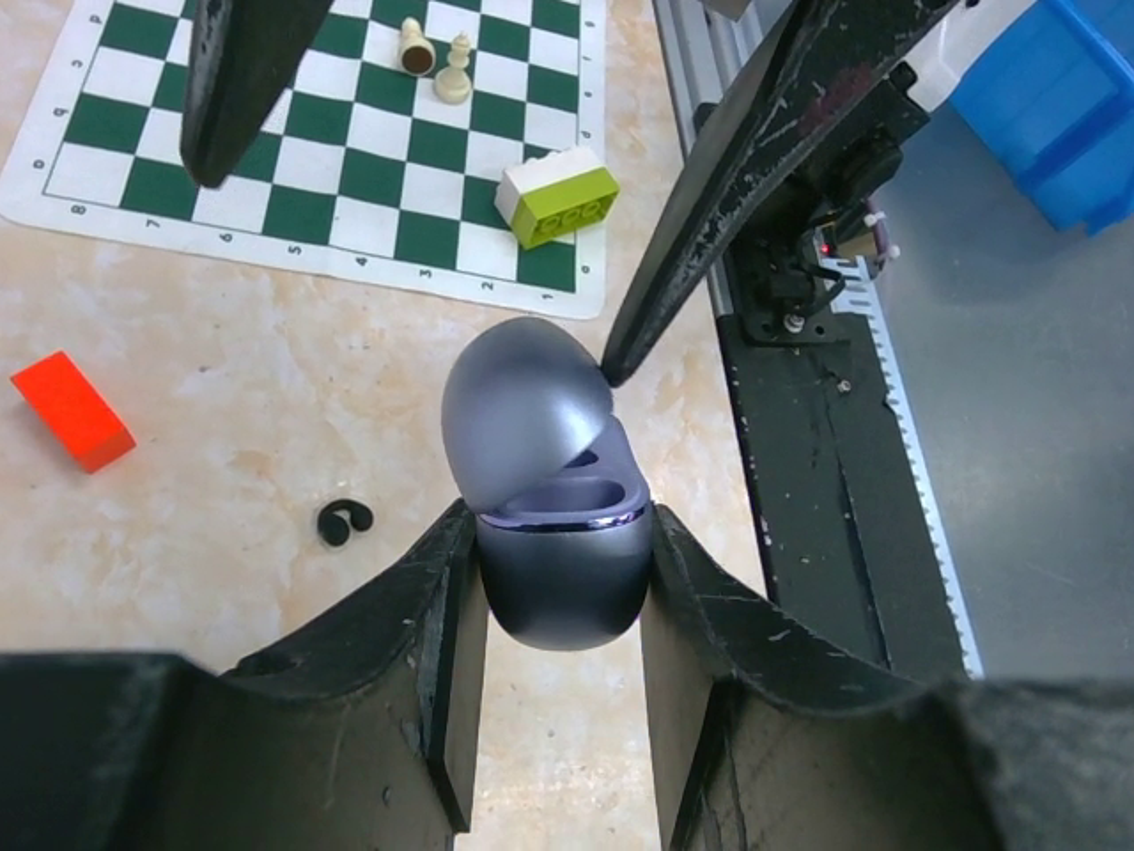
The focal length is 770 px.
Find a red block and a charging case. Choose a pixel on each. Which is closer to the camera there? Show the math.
Red block: pixel (71, 410), depth ≈ 34.5 cm
Charging case: pixel (560, 571), depth ≈ 10.8 cm
Depths: 10.8 < 34.5
Answer: charging case
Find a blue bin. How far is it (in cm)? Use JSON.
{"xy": [1110, 89], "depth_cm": 54.8}
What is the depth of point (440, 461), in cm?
41.1
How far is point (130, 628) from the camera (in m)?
0.340
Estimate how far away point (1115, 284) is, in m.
0.627
